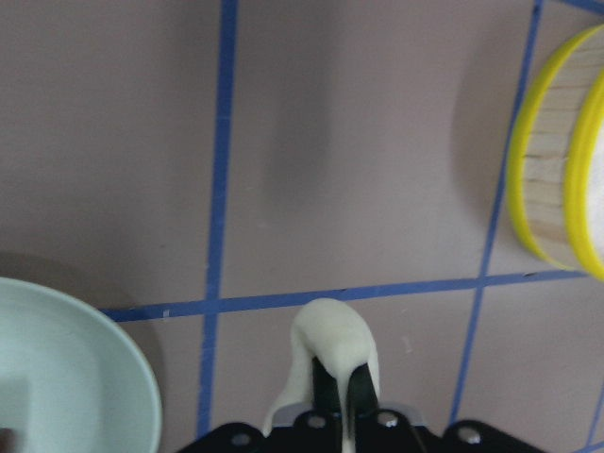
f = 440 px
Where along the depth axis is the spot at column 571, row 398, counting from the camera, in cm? 49.7
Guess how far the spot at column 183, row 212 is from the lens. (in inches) 10.5
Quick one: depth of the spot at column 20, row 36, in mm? 214
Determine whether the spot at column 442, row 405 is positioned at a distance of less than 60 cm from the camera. Yes
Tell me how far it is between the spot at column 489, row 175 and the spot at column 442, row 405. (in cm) 21.7
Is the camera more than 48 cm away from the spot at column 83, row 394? No
